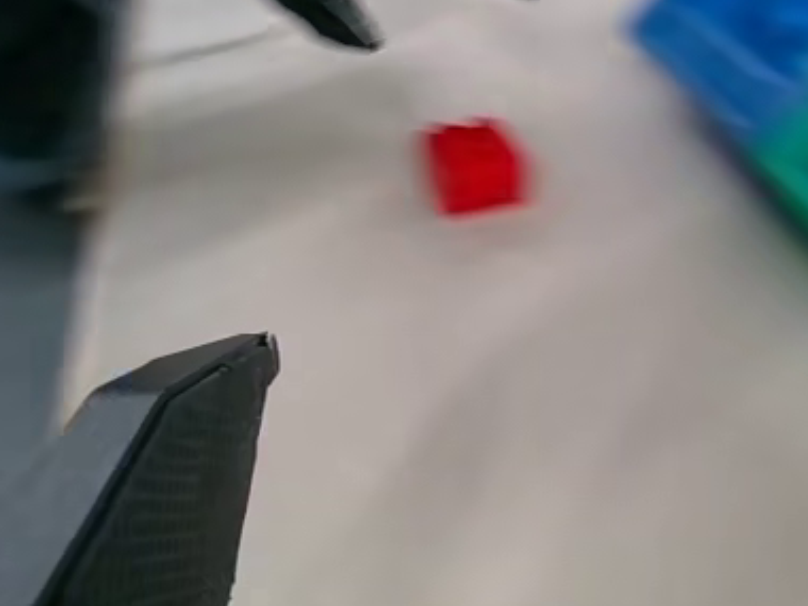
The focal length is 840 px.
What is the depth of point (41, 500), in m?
0.060
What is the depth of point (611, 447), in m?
0.211
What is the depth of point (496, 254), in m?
0.275
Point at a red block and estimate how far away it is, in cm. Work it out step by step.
Pixel: (477, 166)
Edge pixels: (431, 173), (523, 159)
Apparent span = √((523 - 431)² + (173 - 159)²) = 93 px
Physical span ≈ 3.2 cm
Distance = focal length · physical span / apparent span = 840 · 3.2 / 93 = 28.9 cm
